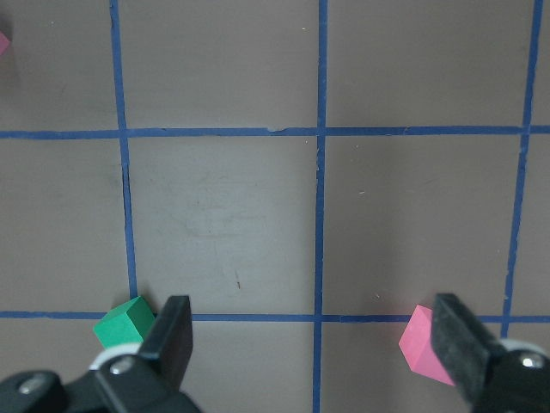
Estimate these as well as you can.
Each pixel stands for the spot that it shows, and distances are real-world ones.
**Question:** How far would I have to move to get from the point at [182, 368] to the point at [350, 38] in a straight line?
**Answer:** 42.0 cm.

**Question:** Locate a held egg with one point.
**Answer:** Not in the image.

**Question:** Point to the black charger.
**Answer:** Not found.

**Question:** How much distance lies between the point at [467, 328] and the point at [42, 203], point to point?
**Answer:** 52.3 cm.

**Question:** What's the depth of the green cube in this frame?
**Answer:** 47.5 cm.

